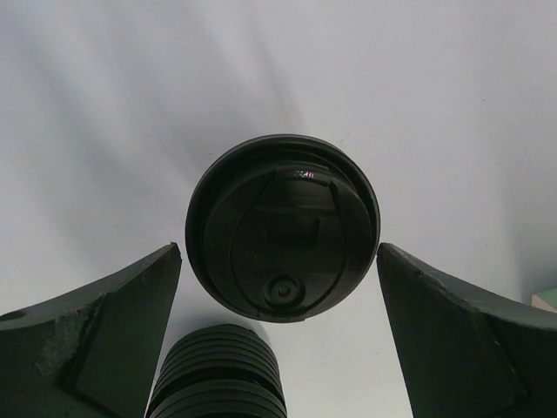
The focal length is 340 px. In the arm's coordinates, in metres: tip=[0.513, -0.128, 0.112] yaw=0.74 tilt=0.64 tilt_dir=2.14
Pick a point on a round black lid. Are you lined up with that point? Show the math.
Round black lid: at (283, 228)
Where the gripper would land if lowered vertically: (277, 252)
Error right in the picture ≈ 0.002 m
Error up in the picture ≈ 0.014 m
Picture right, in the arm's axes = (cos(yaw), sin(yaw)) = (cos(0.74), sin(0.74)) = (0.738, 0.674)
Picture up, in the arm's axes = (-sin(yaw), cos(yaw)) = (-0.674, 0.738)
Move = error right × picture right + error up × picture up = 0.002 × (0.738, 0.674) + 0.014 × (-0.674, 0.738) = (-0.008, 0.012) m
Target = tip + move = (0.513, -0.128) + (-0.008, 0.012) = (0.505, -0.116) m
Length of the move = √((-0.008)² + 0.012²) = 0.014 m
Lined up (within 0.02 m)? 0.014 < 0.02, so yes
